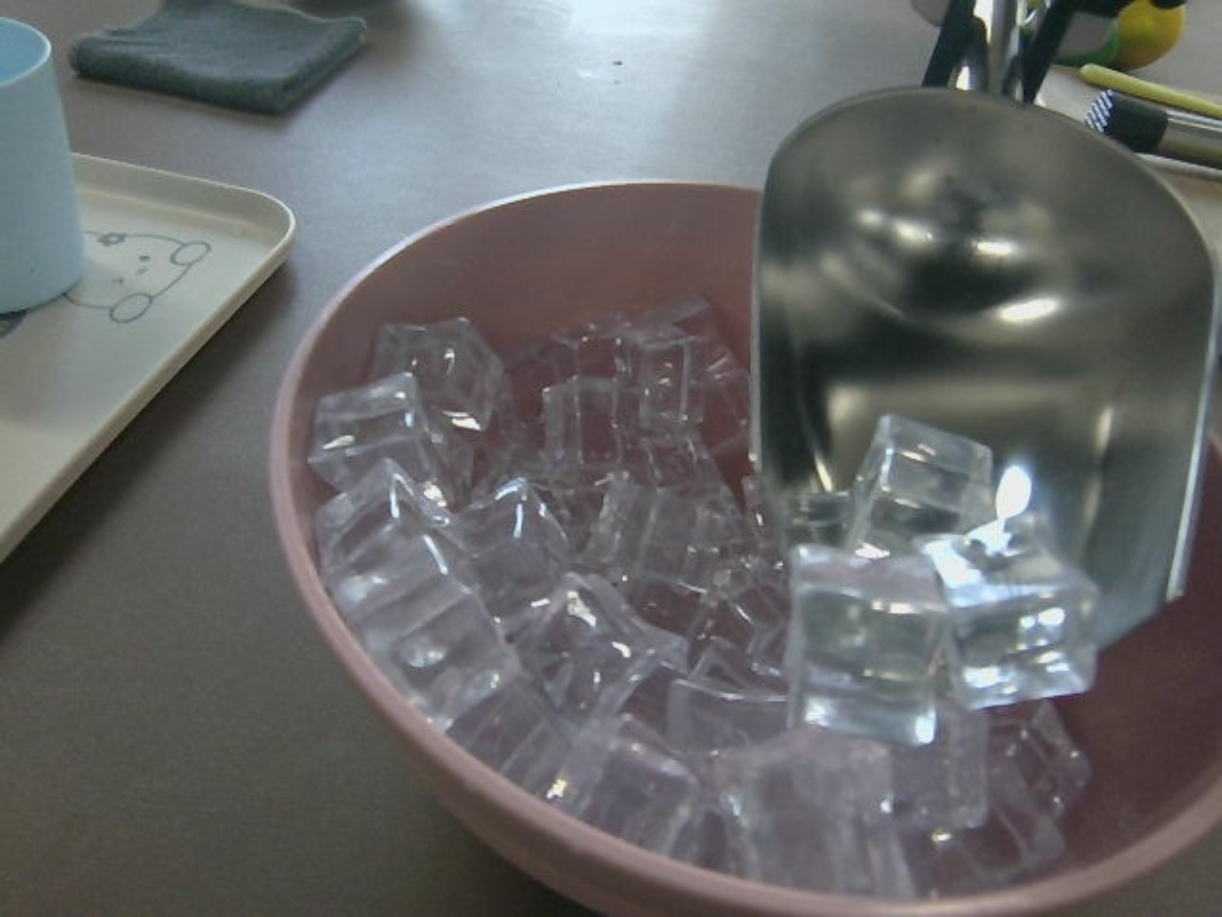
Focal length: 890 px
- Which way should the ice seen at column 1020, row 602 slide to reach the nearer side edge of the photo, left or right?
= right
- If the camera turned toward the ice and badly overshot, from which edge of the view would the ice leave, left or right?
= left
